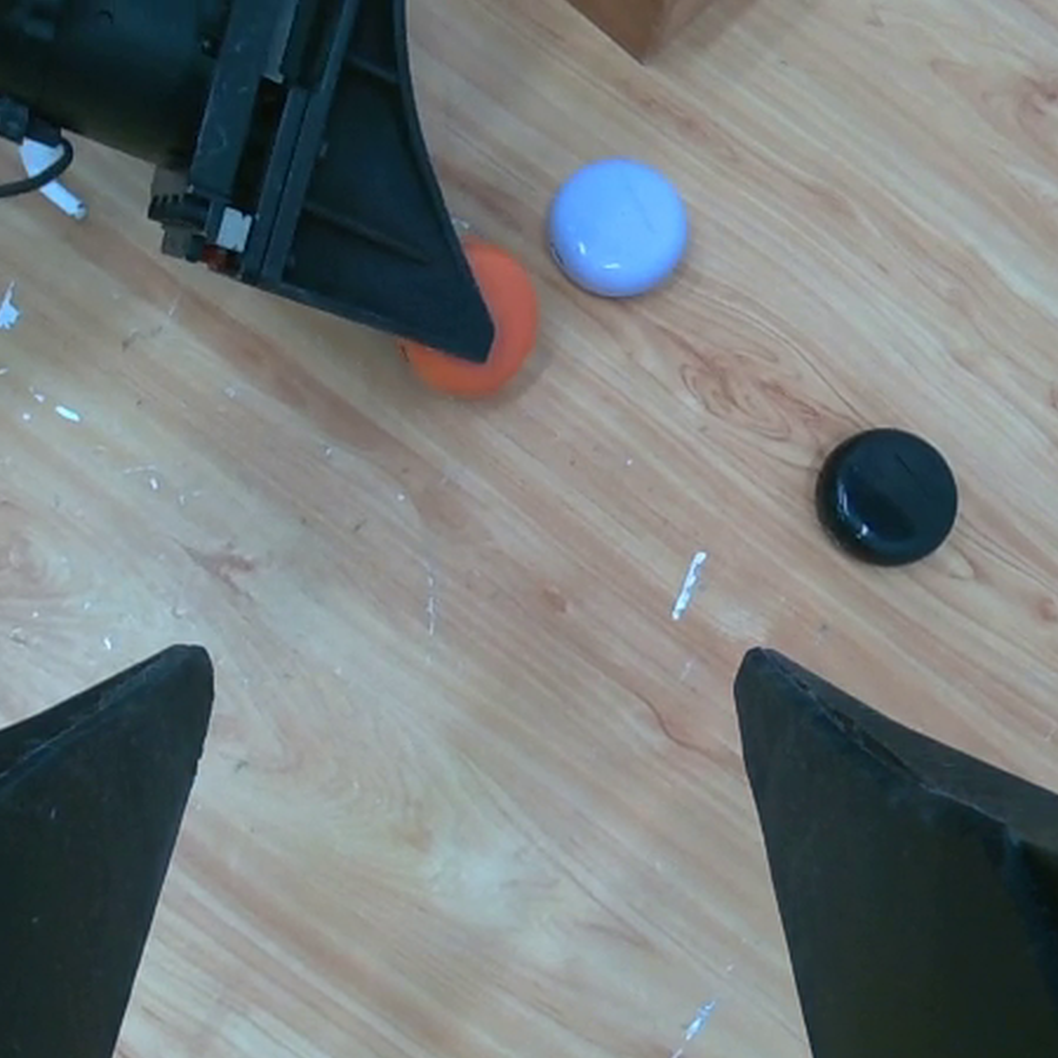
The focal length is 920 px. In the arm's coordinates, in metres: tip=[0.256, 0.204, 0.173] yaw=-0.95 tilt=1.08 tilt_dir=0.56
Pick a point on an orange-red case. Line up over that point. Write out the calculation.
Orange-red case: pixel (513, 316)
Where the gripper would land: (435, 709)
Error right in the image: about 0.022 m
Error up in the image: about 0.127 m
Image right, in the arm's axes = (cos(yaw), sin(yaw)) = (cos(-0.95), sin(-0.95)) = (0.582, -0.813)
Image up, in the arm's axes = (-sin(yaw), cos(yaw)) = (0.813, 0.582)
Move = error right * image right + error up * image up = 0.022 * (0.582, -0.813) + 0.127 * (0.813, 0.582) = (0.116, 0.056) m
New position = tip + move = (0.256, 0.204) + (0.116, 0.056) = (0.372, 0.260) m
Distance to move = sqrt(0.116^2 + 0.056^2) = 0.129 m
Lined up before the move (within 0.02 m)? 0.129 >= 0.02, so no
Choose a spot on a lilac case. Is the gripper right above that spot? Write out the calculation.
Lilac case: pixel (617, 226)
Where the gripper would land: (435, 709)
Error right in the image: about 0.058 m
Error up in the image: about 0.166 m
Image right, in the arm's axes = (cos(yaw), sin(yaw)) = (cos(-0.95), sin(-0.95)) = (0.582, -0.813)
Image up, in the arm's axes = (-sin(yaw), cos(yaw)) = (0.813, 0.582)
Move = error right * image right + error up * image up = 0.058 * (0.582, -0.813) + 0.166 * (0.813, 0.582) = (0.169, 0.049) m
New position = tip + move = (0.256, 0.204) + (0.169, 0.049) = (0.425, 0.253) m
Distance to move = sqrt(0.169^2 + 0.049^2) = 0.176 m
Lined up (within 0.02 m)? 0.176 >= 0.02, so no
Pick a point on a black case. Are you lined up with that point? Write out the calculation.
Black case: pixel (887, 494)
Where the gripper would land: (435, 709)
Error right in the image: about 0.153 m
Error up in the image: about 0.074 m
Image right, in the arm's axes = (cos(yaw), sin(yaw)) = (cos(-0.95), sin(-0.95)) = (0.582, -0.813)
Image up, in the arm's axes = (-sin(yaw), cos(yaw)) = (0.813, 0.582)
Move = error right * image right + error up * image up = 0.153 * (0.582, -0.813) + 0.074 * (0.813, 0.582) = (0.149, -0.081) m
New position = tip + move = (0.256, 0.204) + (0.149, -0.081) = (0.405, 0.123) m
Distance to move = sqrt(0.149^2 + (-0.081)^2) = 0.170 m
Lined up (within 0.02 m)? 0.170 >= 0.02, so no
